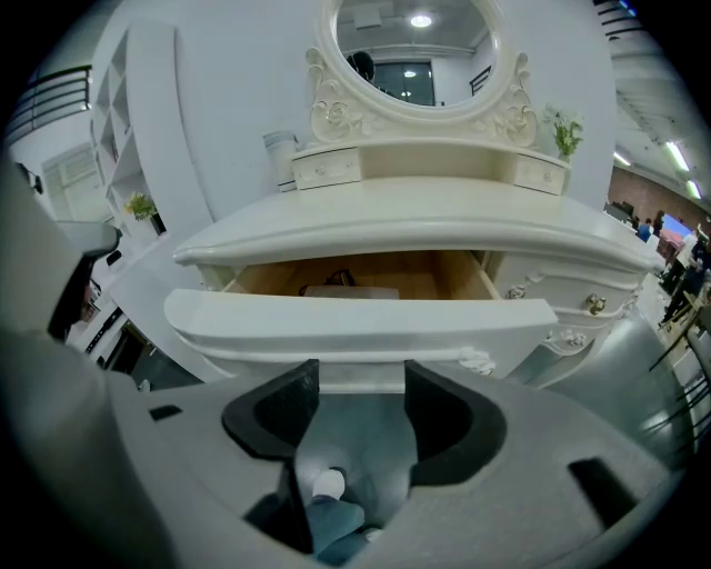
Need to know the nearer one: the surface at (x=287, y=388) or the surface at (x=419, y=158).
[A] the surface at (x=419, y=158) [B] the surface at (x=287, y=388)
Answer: B
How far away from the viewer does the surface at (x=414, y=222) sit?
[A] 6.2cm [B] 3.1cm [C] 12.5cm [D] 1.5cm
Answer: C
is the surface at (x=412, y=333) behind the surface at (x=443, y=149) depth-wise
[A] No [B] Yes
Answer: A
